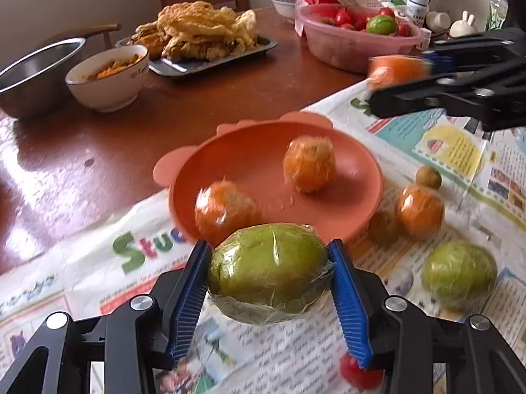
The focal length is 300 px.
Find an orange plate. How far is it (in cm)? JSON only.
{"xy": [244, 153], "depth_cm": 24.9}
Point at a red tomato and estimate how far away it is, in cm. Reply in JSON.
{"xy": [359, 377], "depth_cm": 11.6}
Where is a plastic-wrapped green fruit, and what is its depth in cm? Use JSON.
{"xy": [460, 269], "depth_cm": 14.0}
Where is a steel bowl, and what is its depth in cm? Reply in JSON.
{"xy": [29, 88], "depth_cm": 28.6}
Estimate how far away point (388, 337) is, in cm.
6.7
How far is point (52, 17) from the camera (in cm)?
76.4
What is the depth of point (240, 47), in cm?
42.4
